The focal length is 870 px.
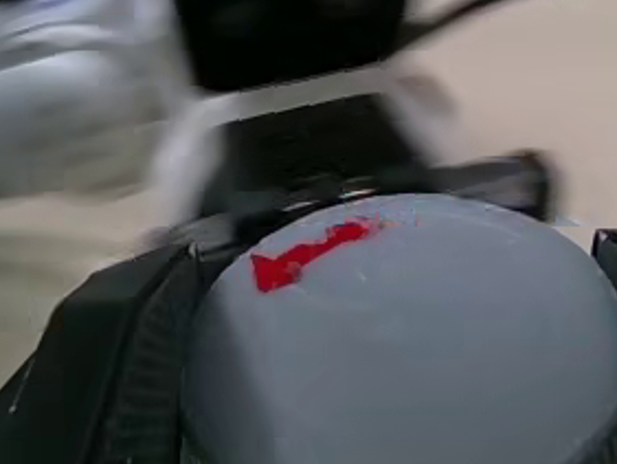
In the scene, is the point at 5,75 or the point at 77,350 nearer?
the point at 77,350

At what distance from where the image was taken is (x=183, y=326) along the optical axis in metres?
0.092

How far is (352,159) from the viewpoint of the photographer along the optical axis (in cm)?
15.9

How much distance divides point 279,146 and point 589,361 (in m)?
0.092

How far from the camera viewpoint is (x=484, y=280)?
93 mm

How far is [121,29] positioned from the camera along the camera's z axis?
0.787 feet

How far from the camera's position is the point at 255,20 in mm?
146

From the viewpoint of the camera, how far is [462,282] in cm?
9.3

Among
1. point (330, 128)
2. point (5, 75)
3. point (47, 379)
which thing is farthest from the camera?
point (5, 75)

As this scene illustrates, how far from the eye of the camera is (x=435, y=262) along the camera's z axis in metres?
0.096

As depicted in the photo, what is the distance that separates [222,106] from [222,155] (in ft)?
0.046

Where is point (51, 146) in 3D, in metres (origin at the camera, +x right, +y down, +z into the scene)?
(-0.074, -0.025, 0.250)

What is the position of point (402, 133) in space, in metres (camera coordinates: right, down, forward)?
(0.018, -0.019, 0.164)

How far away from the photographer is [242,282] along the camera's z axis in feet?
0.319

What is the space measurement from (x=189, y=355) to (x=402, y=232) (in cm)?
2.8

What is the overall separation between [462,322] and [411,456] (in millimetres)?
16

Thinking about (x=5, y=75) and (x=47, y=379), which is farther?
(x=5, y=75)

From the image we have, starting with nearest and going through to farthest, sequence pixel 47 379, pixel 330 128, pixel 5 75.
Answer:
pixel 47 379 → pixel 330 128 → pixel 5 75

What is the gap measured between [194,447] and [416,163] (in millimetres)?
84

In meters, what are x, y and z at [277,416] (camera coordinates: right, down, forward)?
(-0.003, 0.017, 0.084)

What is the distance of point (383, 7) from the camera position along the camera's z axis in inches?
5.91

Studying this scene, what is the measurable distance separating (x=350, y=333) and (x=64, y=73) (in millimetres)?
175
